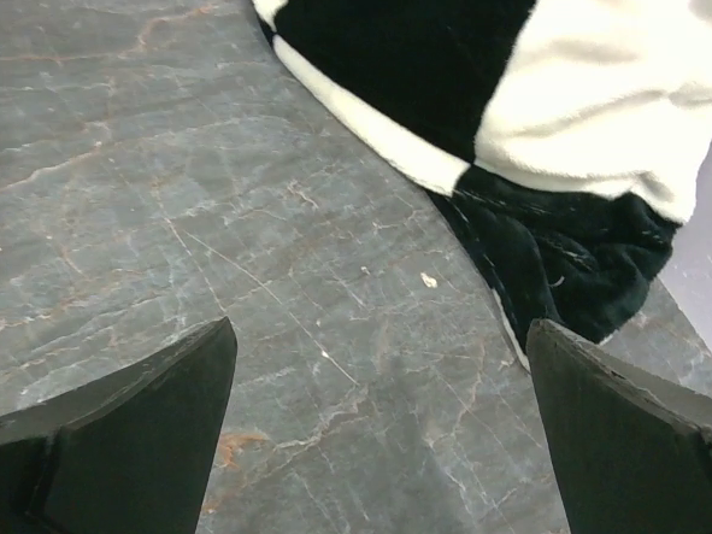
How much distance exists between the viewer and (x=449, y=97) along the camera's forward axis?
0.888 ft

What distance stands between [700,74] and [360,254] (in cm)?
18.4

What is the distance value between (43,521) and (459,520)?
173mm

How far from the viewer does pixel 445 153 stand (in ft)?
0.98

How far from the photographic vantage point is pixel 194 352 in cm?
11.9

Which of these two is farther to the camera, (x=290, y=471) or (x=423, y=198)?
(x=423, y=198)

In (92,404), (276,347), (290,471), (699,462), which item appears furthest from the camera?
(276,347)

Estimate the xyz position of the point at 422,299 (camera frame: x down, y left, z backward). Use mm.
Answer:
(17, -34, -265)

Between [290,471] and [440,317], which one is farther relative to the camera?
[440,317]

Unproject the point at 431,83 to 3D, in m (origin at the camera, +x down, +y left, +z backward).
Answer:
(-0.097, -0.040, -0.274)

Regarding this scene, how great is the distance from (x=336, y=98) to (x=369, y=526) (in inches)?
9.55

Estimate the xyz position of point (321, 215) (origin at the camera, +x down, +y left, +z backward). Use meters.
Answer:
(-0.028, 0.019, -0.287)

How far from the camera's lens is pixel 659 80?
23.1 cm

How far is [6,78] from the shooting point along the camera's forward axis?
0.30 m

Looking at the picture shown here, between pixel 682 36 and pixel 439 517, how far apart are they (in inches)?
8.98

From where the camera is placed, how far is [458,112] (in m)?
0.27

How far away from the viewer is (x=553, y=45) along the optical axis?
229 mm

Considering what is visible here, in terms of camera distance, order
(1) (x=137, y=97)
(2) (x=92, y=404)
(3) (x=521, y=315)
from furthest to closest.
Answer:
(1) (x=137, y=97), (3) (x=521, y=315), (2) (x=92, y=404)

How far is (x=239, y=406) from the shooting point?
0.711 ft

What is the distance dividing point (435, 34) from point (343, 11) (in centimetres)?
6.2

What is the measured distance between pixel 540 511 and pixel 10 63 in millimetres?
367

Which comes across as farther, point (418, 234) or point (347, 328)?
point (418, 234)

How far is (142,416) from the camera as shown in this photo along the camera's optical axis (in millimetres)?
94
